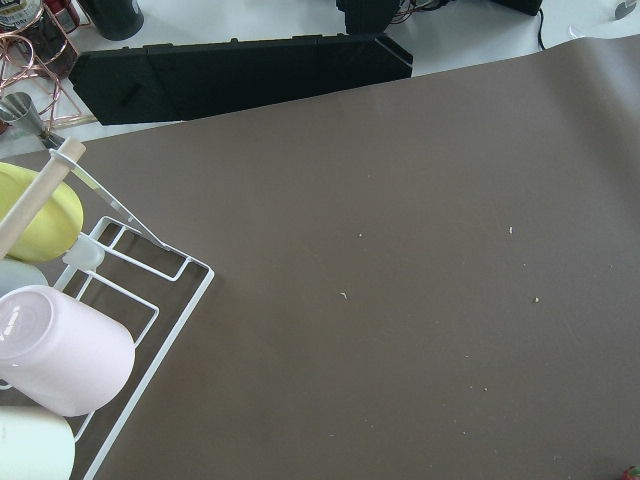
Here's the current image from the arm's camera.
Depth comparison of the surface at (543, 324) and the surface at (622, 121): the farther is the surface at (622, 121).
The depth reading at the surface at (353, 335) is 427 mm.
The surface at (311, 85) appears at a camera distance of 550 mm.
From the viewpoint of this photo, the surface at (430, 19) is 696 mm away.
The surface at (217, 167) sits 500 mm from the camera.
